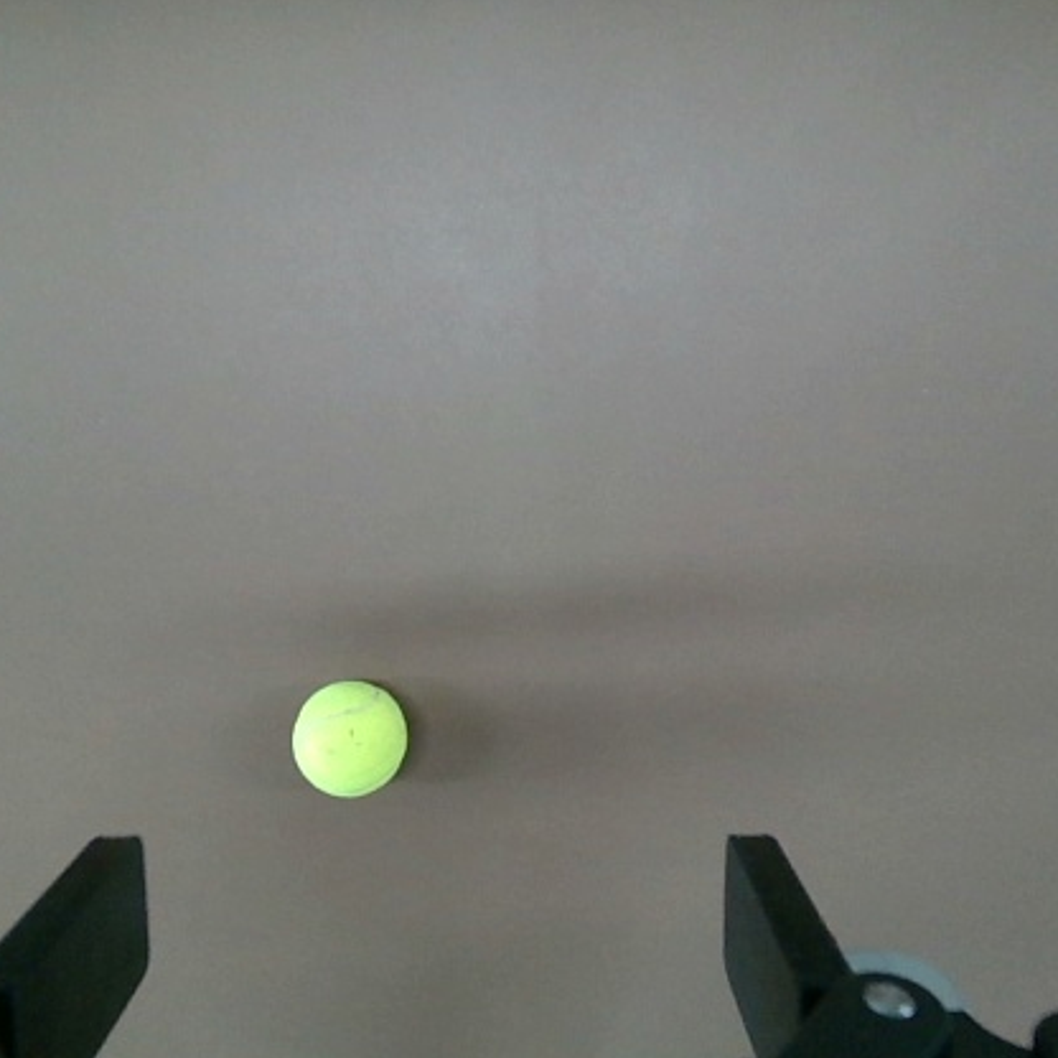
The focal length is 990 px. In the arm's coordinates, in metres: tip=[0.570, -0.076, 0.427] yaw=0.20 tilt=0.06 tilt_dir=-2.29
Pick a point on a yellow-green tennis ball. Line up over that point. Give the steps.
Yellow-green tennis ball: at (349, 741)
Where the gripper would land: (520, 497)
Offset right in the picture: about -0.097 m
Offset up in the picture: about -0.130 m
Picture right, in the arm's axes = (cos(yaw), sin(yaw)) = (cos(0.20), sin(0.20)) = (0.980, 0.199)
Picture up, in the arm's axes = (-sin(yaw), cos(yaw)) = (-0.199, 0.980)
Move = offset right * picture right + offset up * picture up = -0.097 * (0.980, 0.199) + (-0.130) * (-0.199, 0.980) = (-0.069, -0.147) m
Target = tip + move = (0.570, -0.076) + (-0.069, -0.147) = (0.501, -0.223) m
Distance to move = sqrt((-0.069)^2 + (-0.147)^2) = 0.162 m
Lined up to begin with (within 0.02 m)? 0.162 >= 0.02, so no
